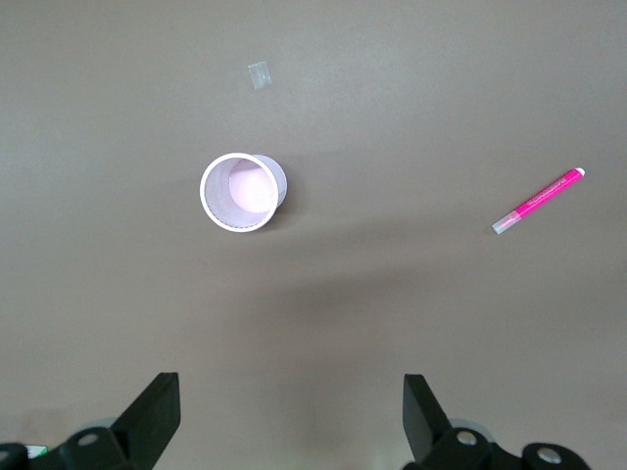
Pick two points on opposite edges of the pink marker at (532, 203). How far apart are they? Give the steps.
True size ≈ 13.2 cm
Opposite edges: (495, 230), (582, 169)
Apparent size = √((582 − 495)² + (230 − 169)²) = 106 px
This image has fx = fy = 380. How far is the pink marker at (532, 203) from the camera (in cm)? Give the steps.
Depth = focal length × true size / apparent size = 380 × 13.2 / 106 = 47.3 cm
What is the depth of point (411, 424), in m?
0.138
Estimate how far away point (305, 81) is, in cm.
48.7
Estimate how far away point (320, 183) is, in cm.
51.8
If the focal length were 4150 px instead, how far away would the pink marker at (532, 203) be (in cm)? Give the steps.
Depth = focal length × true size / apparent size = 4150 × 13.2 / 106 = 516.8 cm
